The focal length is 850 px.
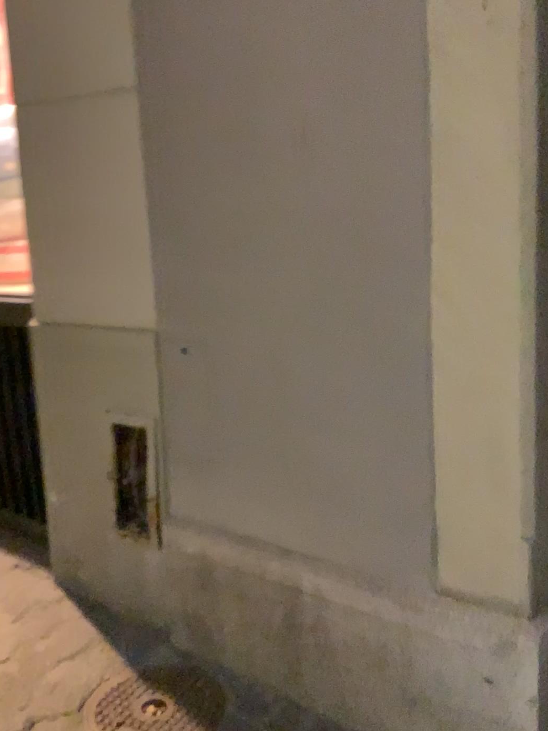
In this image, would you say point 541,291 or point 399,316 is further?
point 399,316

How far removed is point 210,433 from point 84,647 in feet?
1.93

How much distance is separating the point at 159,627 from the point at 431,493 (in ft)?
2.78

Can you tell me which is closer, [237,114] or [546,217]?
[546,217]

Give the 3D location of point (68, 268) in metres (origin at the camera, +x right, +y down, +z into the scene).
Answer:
(-0.50, -0.24, 2.03)

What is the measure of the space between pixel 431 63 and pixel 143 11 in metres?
0.71

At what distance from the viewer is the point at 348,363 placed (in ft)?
5.26

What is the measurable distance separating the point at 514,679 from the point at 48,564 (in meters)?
1.24

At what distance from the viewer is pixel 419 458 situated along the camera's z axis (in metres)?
1.55

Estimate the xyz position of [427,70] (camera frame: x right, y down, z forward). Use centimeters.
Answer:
(26, -49, 140)

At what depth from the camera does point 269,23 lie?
1.57 metres

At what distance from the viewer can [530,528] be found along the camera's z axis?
1.52 meters

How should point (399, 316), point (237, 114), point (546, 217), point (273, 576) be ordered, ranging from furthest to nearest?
1. point (273, 576)
2. point (237, 114)
3. point (399, 316)
4. point (546, 217)

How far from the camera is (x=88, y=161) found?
193 centimetres

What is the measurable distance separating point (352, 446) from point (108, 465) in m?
0.71

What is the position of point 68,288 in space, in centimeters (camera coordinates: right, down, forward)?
(-50, -19, 204)

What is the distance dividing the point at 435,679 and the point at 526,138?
0.97m

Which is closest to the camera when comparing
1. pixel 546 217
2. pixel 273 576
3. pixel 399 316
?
pixel 546 217

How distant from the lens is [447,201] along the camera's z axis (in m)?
1.41

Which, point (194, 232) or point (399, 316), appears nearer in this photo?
point (399, 316)

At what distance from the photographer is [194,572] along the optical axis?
193 centimetres

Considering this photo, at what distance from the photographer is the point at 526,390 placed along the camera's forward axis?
1.46 metres

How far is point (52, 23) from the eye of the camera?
1.90 meters
